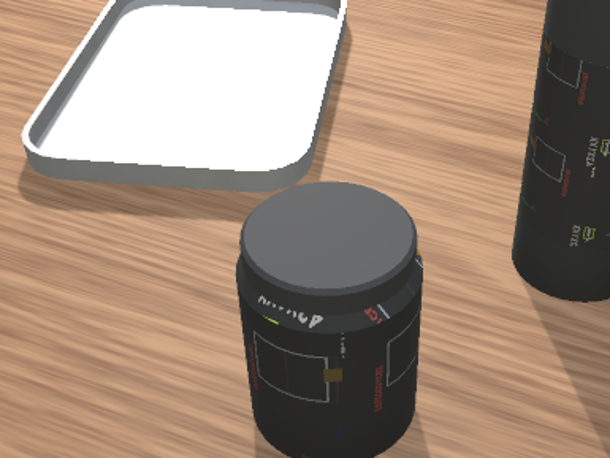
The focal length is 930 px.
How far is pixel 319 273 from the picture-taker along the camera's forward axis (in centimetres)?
37.7

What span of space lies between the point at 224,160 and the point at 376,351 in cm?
27.7

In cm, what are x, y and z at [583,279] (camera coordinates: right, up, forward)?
(15.7, -2.8, 51.0)

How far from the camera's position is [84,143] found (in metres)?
0.658

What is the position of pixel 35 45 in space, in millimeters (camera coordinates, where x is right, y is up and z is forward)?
(-212, 145, 775)

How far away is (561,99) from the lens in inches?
17.88

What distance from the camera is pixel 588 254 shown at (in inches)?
19.61

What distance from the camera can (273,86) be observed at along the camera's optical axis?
2.329 feet

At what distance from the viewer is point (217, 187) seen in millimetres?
615

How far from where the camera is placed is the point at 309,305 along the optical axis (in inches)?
14.71

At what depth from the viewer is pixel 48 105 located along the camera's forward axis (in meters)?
0.676
